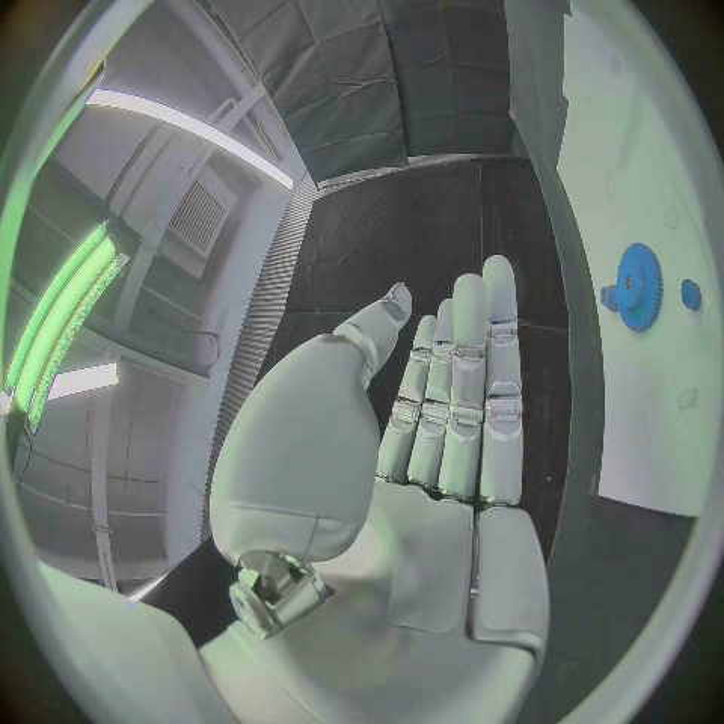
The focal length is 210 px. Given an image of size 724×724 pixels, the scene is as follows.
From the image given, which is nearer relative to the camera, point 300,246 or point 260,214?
point 300,246

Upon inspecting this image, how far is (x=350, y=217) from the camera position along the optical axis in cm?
104.3

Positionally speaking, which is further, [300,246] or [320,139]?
[300,246]

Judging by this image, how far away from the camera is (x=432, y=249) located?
2.543 feet

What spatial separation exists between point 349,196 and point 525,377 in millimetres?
1202

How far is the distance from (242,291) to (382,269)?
1.241 metres

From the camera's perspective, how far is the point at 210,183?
1.238 meters

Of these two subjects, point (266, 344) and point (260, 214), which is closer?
point (266, 344)

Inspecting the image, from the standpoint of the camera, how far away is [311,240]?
1.171 meters

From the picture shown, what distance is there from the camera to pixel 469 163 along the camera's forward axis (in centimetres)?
77.0

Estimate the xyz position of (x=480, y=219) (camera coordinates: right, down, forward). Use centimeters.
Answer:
(48.1, -48.5, 69.8)

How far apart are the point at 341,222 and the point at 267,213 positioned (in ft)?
3.398

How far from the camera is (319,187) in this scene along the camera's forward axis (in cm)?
130.0

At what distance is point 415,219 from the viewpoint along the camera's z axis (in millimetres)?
842

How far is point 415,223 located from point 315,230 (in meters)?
0.665

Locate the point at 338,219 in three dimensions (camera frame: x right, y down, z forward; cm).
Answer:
(-16.0, -68.5, 109.2)

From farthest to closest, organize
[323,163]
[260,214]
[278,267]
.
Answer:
[260,214]
[278,267]
[323,163]

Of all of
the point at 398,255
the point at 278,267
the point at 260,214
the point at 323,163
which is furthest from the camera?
the point at 260,214

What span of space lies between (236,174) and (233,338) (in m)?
1.479

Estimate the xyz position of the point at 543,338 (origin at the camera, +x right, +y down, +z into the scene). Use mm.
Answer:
(611, -69, 542)

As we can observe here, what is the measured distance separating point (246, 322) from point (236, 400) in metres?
0.471

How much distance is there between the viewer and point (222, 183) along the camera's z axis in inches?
52.87

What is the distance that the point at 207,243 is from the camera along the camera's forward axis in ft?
4.610
